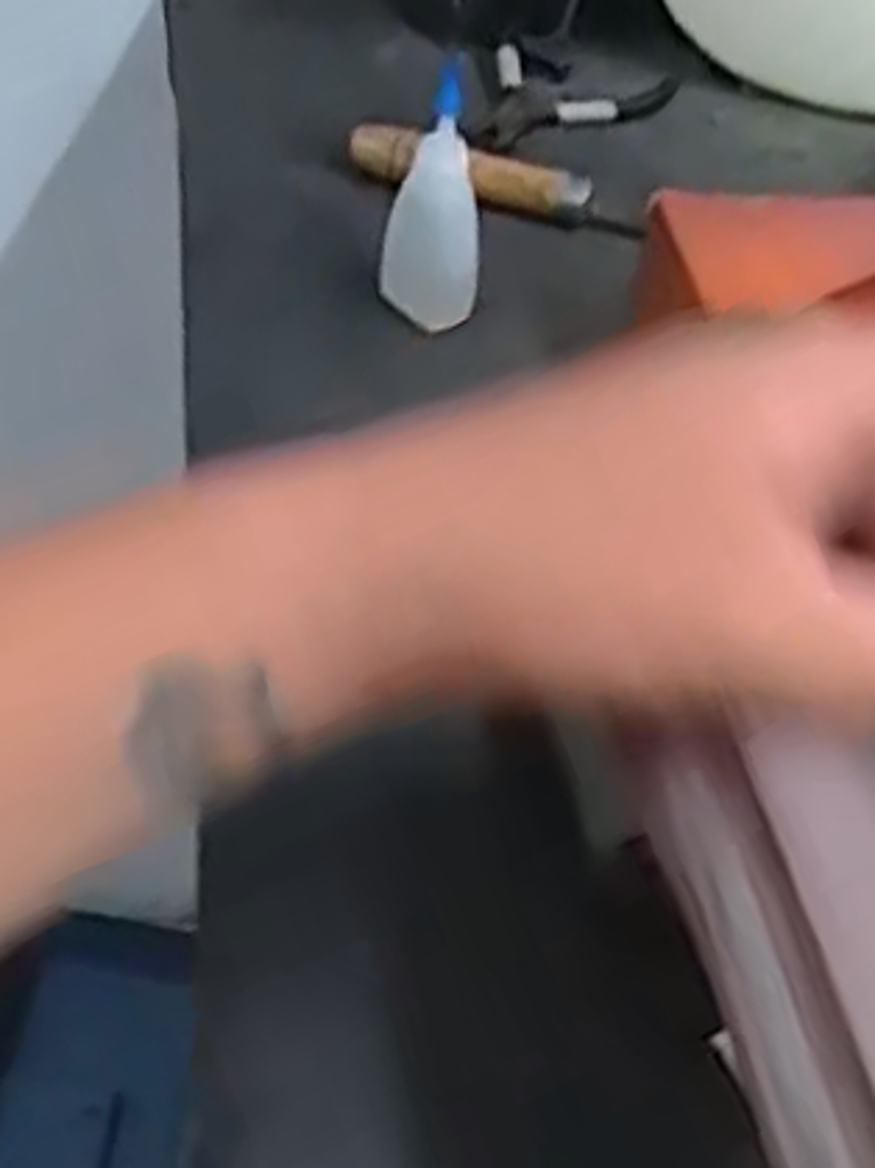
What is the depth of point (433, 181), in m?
0.533
